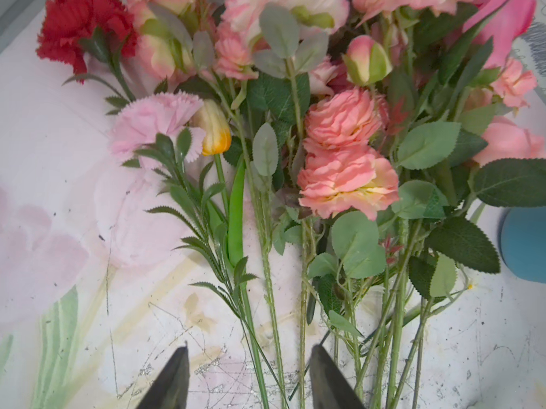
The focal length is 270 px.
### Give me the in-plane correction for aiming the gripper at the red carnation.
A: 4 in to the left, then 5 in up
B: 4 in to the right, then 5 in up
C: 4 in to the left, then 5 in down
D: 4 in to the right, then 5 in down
A

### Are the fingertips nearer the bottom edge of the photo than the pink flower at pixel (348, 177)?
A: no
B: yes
B

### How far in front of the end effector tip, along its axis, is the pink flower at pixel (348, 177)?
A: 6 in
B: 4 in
B

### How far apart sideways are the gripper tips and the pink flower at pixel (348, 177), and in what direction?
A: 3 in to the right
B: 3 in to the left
A

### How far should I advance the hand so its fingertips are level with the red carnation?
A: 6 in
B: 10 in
A

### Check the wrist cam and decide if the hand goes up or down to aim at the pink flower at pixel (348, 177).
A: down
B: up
B

